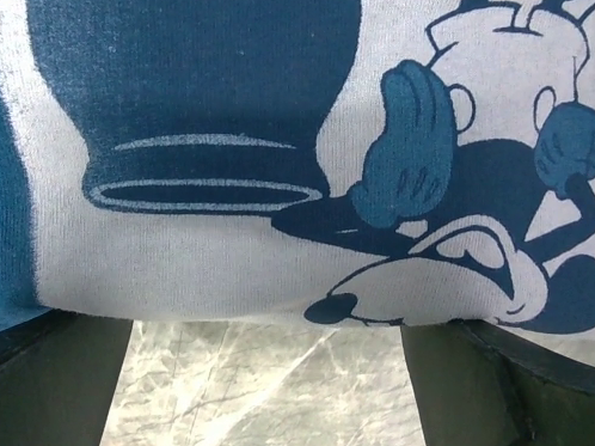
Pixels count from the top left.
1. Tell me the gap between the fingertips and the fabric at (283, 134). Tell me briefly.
The fingertips are 66 mm from the fabric.
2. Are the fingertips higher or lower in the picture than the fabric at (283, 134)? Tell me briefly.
In the picture, the fingertips appear lower than the fabric at (283, 134).
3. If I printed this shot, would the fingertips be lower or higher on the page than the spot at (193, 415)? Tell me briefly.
The fingertips are higher in the shot.
